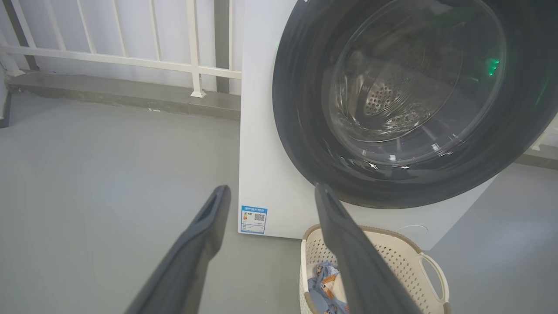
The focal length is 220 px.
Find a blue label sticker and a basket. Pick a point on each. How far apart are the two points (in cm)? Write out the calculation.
Blue label sticker: at (253, 214), depth ≈ 53.1 cm
Basket: at (403, 256), depth ≈ 50.4 cm
Difference in the image plane ≈ 37.2 cm
Depth difference = 53.1 - 50.4 = 2.7 cm
Total distance = sqrt(difference in the image plane^2 + depth difference^2) = sqrt(37.2^2 + 2.7^2) = 37.3 cm
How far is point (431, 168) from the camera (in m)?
0.42
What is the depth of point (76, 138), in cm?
83.6
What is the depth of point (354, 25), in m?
0.32
